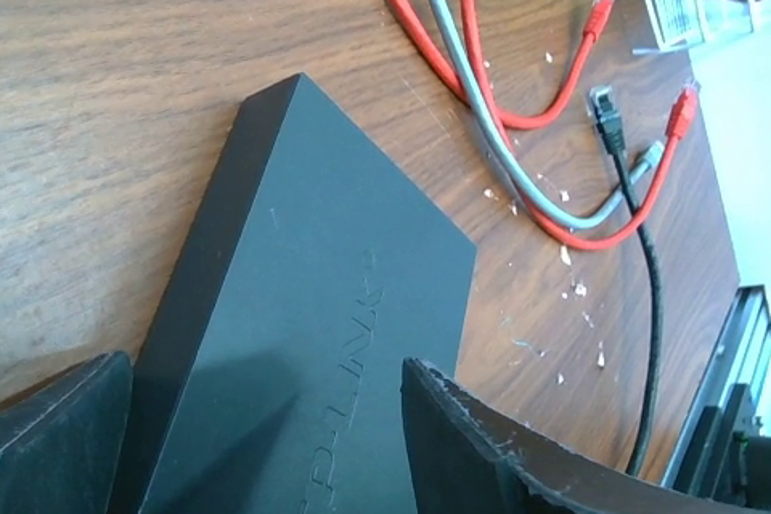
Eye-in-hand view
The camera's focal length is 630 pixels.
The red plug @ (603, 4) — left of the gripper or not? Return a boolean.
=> False
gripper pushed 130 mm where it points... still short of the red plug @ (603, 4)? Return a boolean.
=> True
